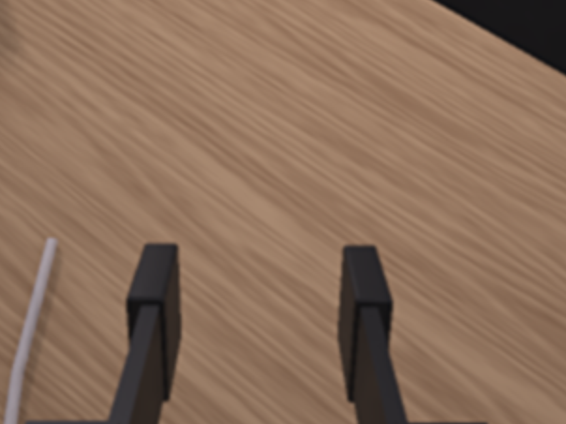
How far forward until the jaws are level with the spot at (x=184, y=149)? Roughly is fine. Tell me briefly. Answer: 11 centimeters or so.
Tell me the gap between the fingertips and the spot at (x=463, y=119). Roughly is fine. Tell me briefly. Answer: That's about 16 centimeters.
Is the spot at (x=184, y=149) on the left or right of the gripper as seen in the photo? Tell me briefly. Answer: For the spot at (x=184, y=149), it's left.
